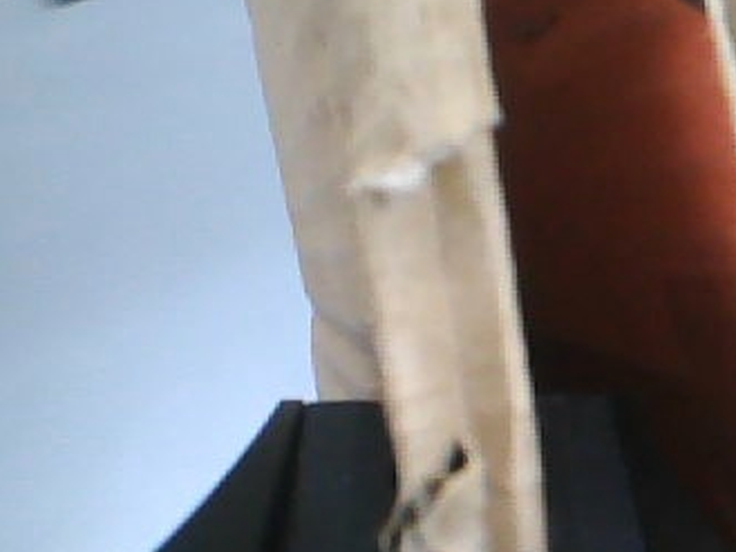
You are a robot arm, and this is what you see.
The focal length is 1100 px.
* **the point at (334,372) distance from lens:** 15 cm.
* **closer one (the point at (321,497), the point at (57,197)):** The point at (321,497).
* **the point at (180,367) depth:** 109 cm.
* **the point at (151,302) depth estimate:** 108 cm.
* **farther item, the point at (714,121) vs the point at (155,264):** The point at (155,264).
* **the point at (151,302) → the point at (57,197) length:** 13 cm.
